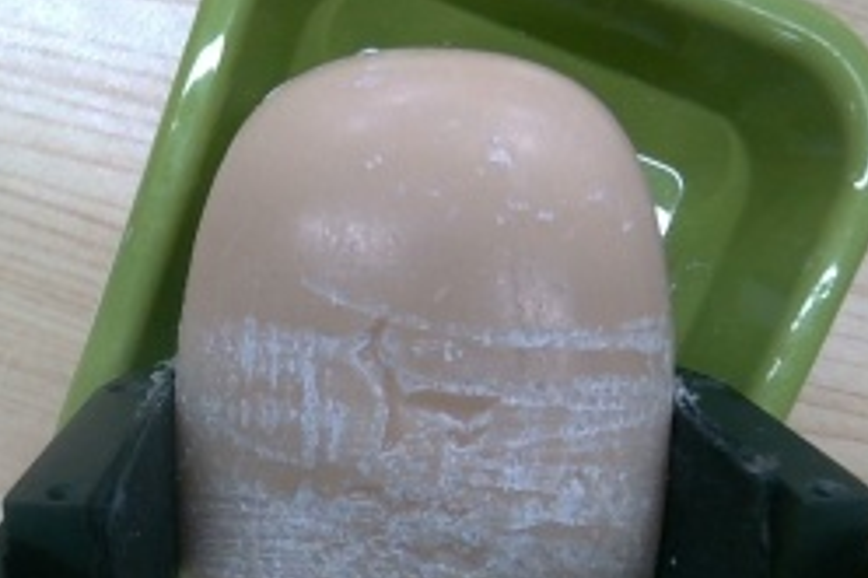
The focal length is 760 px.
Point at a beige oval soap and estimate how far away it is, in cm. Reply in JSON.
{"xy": [428, 369], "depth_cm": 7.1}
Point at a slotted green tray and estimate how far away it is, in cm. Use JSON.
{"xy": [736, 82], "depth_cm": 10.6}
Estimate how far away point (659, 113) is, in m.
0.118
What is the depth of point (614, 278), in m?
0.073
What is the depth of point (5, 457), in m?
0.136
